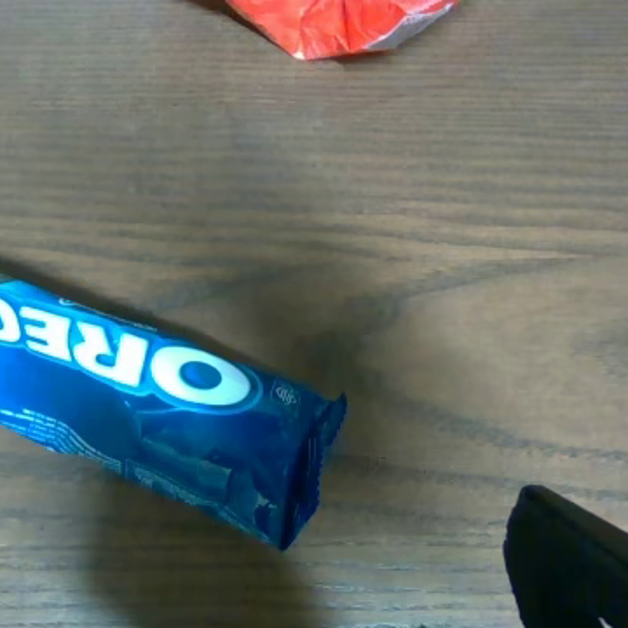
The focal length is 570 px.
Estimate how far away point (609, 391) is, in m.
0.20
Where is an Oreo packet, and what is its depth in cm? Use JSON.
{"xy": [206, 428], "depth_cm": 15.8}
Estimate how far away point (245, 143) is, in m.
0.24
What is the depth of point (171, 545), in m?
0.18
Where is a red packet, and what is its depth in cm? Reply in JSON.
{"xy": [318, 28], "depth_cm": 23.8}
